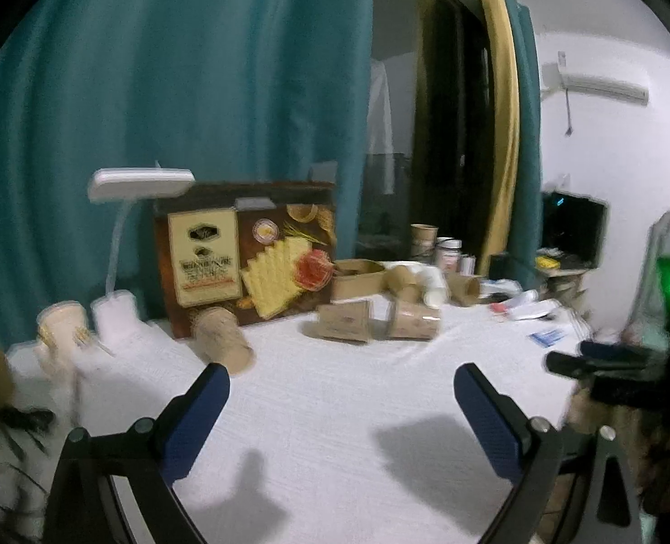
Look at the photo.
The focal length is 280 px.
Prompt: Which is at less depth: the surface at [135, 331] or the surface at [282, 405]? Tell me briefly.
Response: Should be the surface at [282, 405].

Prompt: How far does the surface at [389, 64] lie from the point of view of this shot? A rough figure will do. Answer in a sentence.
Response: The depth is 133 cm.

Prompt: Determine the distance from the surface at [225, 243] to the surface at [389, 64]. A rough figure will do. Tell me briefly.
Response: Just about 160 cm.

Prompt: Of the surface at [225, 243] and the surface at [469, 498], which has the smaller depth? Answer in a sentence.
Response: The surface at [469, 498] is in front.

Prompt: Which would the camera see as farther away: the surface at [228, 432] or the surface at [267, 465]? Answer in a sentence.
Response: The more distant is the surface at [228, 432].

